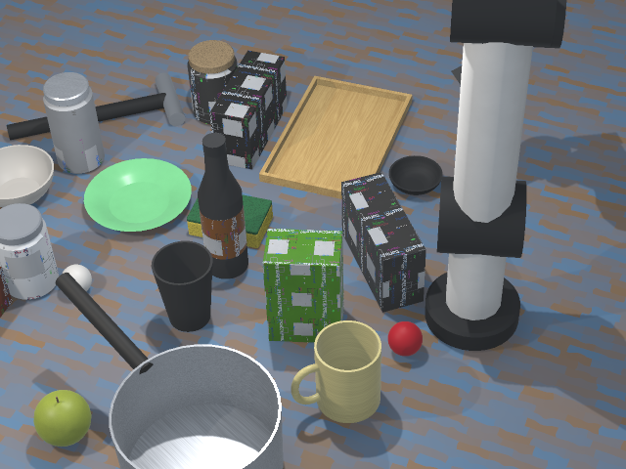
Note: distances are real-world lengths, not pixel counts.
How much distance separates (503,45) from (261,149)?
0.693 metres

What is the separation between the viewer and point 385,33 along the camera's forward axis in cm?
212.9

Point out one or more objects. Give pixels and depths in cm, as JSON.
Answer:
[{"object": "mug", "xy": [340, 386], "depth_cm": 149.0}]

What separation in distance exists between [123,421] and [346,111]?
0.715 metres

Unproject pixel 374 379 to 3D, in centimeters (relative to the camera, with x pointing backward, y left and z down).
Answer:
(-150.3, -7.5, 17.8)

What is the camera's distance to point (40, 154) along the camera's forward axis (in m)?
1.866

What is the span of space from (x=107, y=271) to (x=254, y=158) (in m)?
0.301

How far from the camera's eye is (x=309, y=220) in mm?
1804

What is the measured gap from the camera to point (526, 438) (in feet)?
4.978

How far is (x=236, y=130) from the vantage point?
1839 millimetres

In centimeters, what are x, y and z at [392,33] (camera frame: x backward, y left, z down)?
(-212.9, -13.9, -35.0)

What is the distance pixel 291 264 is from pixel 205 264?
15.3 cm

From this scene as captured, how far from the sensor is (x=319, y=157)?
6.225 feet

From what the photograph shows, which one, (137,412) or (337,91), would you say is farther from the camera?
(337,91)

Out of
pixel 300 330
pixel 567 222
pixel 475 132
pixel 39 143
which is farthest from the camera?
pixel 39 143

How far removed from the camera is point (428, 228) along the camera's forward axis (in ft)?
5.856

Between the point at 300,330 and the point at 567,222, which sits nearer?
the point at 300,330

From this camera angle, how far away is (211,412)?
1.554m
